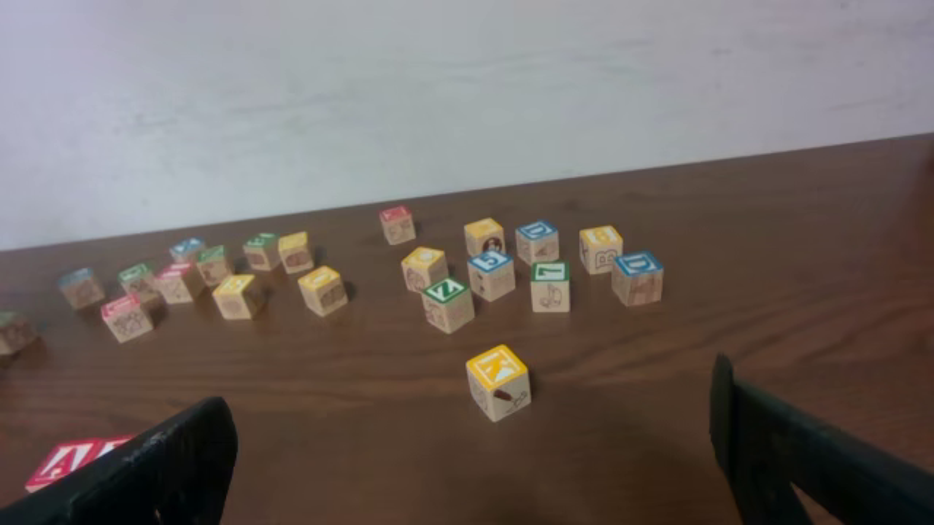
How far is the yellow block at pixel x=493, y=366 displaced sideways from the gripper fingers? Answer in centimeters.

1.9cm to the right

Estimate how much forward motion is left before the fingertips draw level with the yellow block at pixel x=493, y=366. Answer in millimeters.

roughly 179mm

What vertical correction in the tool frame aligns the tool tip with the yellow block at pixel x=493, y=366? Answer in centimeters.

11.9cm down

